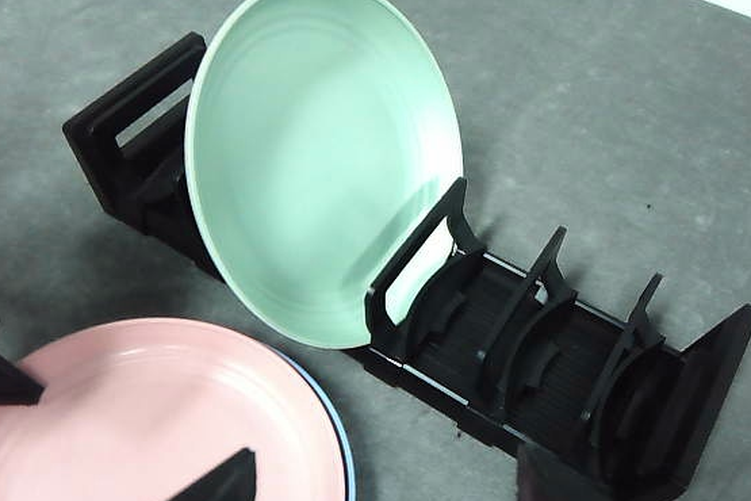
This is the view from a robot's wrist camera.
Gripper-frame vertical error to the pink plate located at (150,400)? You'd move 10.3 centimeters down.
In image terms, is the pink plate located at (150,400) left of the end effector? Yes
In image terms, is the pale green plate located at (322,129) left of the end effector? Yes
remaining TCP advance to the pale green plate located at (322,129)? The pale green plate located at (322,129): 27.3 centimeters.
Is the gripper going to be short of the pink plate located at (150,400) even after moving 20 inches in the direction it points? No
